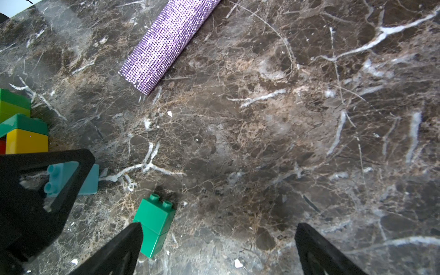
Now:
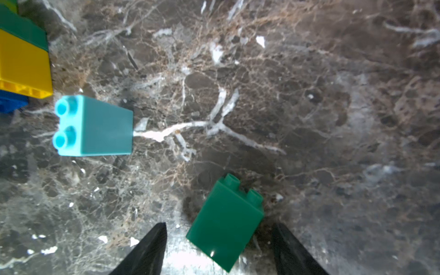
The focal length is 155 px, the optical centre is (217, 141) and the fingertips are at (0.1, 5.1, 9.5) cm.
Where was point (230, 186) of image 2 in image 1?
[152, 201]
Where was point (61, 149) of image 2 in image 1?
[48, 193]
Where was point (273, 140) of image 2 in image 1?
[180, 168]
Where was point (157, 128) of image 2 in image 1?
[113, 173]
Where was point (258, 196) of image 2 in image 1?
[169, 204]
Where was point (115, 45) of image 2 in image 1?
[90, 125]
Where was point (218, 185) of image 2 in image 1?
[143, 201]
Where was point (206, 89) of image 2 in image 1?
[142, 144]
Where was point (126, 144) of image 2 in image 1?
[94, 187]
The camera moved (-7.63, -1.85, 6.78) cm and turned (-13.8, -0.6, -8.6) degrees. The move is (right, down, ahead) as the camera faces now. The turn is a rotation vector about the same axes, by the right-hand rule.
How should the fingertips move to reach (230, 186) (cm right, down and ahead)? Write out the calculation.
Match in image 1: (152, 201)
Lens distortion: small
Corrected for the turn = (152, 201) rotated by (13.8, 0.6, 8.6) degrees = (152, 152)
Disparity in x = 152 − 230 = -78 px
Pixels from centre = 152 − 217 = -65 px
Depth = (focal length × move right − pixels from centre × move ahead) ÷ disparity = (155 × (-7.63) − (-65) × 6.78) ÷ (-78) = (-1182.65 − (-440.7)) ÷ (-78) = -741.95 ÷ (-78) = 9.5 cm
Right of the camera = (x − centre x) × depth ÷ focal length = (230 − 217) × 9.5 ÷ 155 = 0.8 cm
Down from the camera = (y − centre y) × depth ÷ focal length = (186 − 141) × 9.5 ÷ 155 = 2.8 cm
From the fingertips = (right, down, depth) − fingertips = (0.8, 2.8, 9.5) − (0.1, 5.1, 9.5) = (0.7, -2.3, 0.0) cm
If I closed now, would that point be between the fingertips? no
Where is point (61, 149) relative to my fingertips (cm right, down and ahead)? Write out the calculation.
Match in image 1: (48, 193)
Lens distortion: small, but non-square pixels can throw off triangulation
Depth by eye ≈ 8.3 cm
Right of the camera = (x − centre x) × depth ÷ focal length = (61 − 217) × 8.3 ÷ 155 = -8.4 cm
Down from the camera = (y − centre y) × depth ÷ focal length = (149 − 141) × 8.3 ÷ 155 = 0.4 cm
From the fingertips = (right, down, depth) − fingertips = (-8.4, 0.4, 8.3) − (0.1, 5.1, 9.5) = (-8.5, -4.7, -1.2) cm
If I closed now, would that point be between the fingertips? no
